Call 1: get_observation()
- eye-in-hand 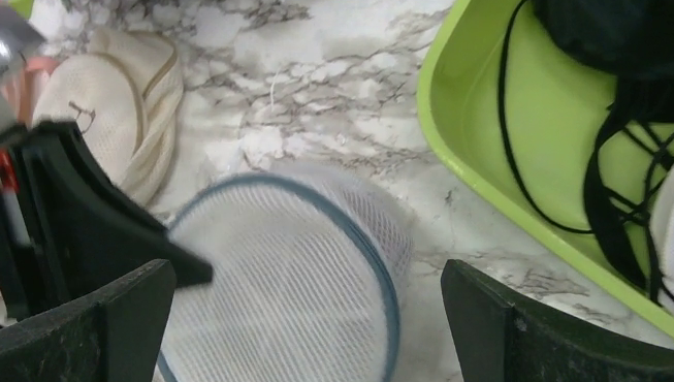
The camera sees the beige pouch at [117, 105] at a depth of 41.9 centimetres.
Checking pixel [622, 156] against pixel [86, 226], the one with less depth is pixel [86, 226].
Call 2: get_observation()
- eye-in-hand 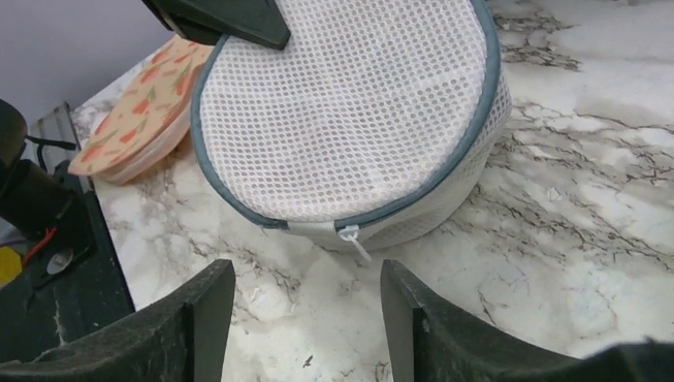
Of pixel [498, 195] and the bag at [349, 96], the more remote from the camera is pixel [498, 195].
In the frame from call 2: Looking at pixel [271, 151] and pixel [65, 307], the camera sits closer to pixel [271, 151].
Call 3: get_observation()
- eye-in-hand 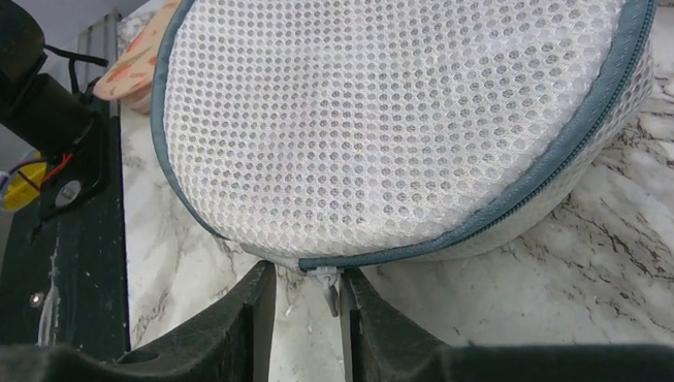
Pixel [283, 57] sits 17.2 centimetres from the camera.
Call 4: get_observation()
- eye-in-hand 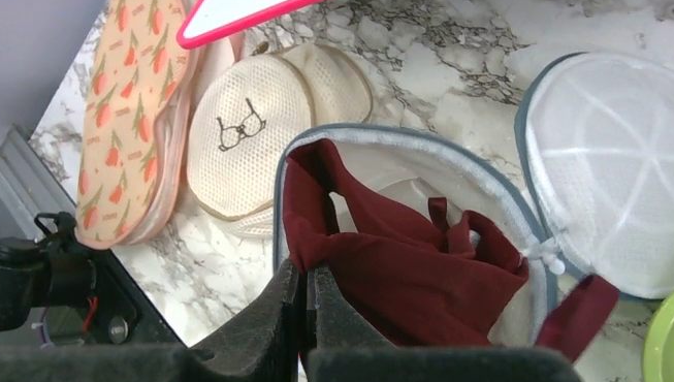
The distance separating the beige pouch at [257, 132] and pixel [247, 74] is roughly 5.8 centimetres.
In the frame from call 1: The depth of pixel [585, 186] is 29.7 centimetres.
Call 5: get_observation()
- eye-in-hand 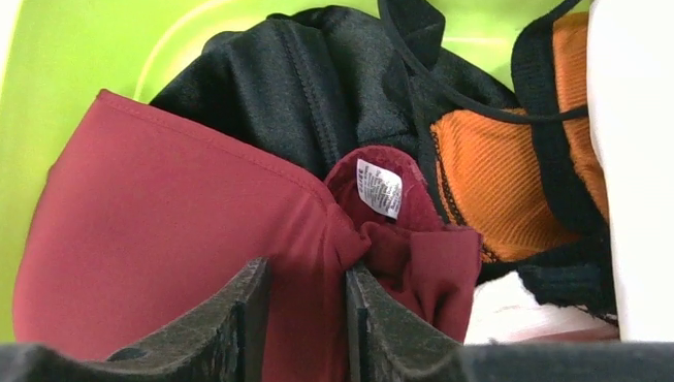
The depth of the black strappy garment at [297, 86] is 16.6 centimetres.
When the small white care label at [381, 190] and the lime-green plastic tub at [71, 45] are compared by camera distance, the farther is the lime-green plastic tub.
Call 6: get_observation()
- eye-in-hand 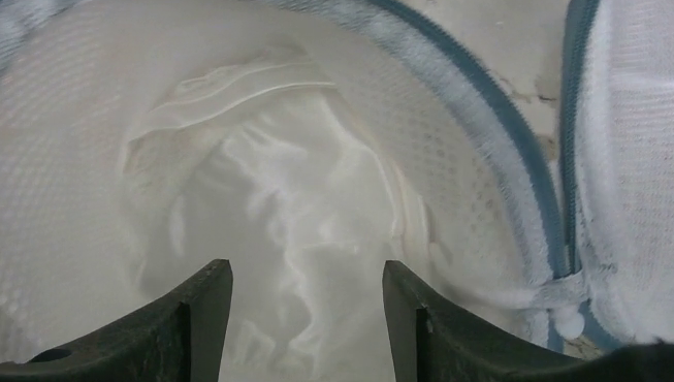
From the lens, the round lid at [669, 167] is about 18.2 centimetres away.
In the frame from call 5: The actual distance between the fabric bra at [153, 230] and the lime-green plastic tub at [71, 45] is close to 8.6 centimetres.
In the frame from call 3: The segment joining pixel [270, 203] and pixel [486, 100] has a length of 6.8 centimetres.
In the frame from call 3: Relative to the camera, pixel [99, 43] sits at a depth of 59.6 centimetres.
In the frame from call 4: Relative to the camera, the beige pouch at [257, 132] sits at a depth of 42.9 centimetres.
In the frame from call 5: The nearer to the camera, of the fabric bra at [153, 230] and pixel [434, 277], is pixel [434, 277].
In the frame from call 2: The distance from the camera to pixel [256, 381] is 27.2 centimetres.
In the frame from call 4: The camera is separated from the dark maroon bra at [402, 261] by 15.3 centimetres.
